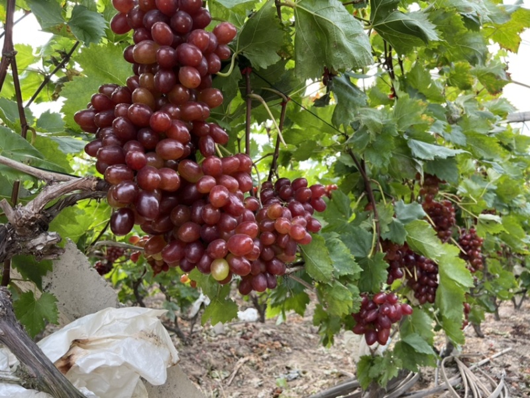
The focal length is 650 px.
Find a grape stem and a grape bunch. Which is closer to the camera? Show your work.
Grape stem: pixel (369, 193), depth ≈ 150.5 cm
Grape bunch: pixel (438, 208), depth ≈ 183.0 cm
Compare the depths: 150.5 < 183.0
Closer: grape stem
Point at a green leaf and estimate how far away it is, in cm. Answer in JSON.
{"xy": [430, 150], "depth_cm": 142.1}
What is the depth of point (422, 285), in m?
1.624
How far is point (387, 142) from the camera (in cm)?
135.5
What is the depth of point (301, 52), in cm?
111.2
